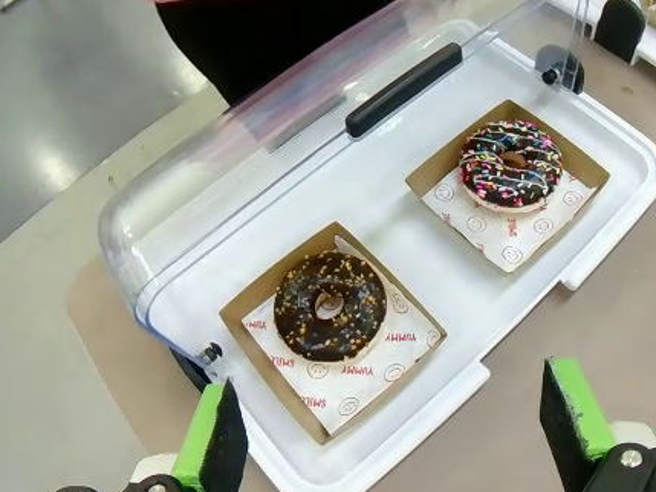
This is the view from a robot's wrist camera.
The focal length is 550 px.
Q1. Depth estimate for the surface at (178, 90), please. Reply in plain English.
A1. Along the camera's viewing axis, the surface at (178, 90) is 192.2 cm out.

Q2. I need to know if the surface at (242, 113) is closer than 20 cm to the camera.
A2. nope

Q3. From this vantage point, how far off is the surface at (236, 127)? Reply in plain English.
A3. From where the picture was taken, the surface at (236, 127) is about 35.3 cm away.

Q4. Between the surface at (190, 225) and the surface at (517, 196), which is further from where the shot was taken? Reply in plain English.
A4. Of the surface at (517, 196) and the surface at (190, 225), the more remote from the camera is the surface at (517, 196).

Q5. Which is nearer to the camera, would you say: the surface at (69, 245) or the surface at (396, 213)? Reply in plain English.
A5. Comparing the surface at (69, 245) with the surface at (396, 213), the nearer to the camera is the surface at (396, 213).

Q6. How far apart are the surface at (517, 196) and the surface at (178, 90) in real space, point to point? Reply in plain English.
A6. The straight-line distance between the surface at (517, 196) and the surface at (178, 90) is 171.3 cm.

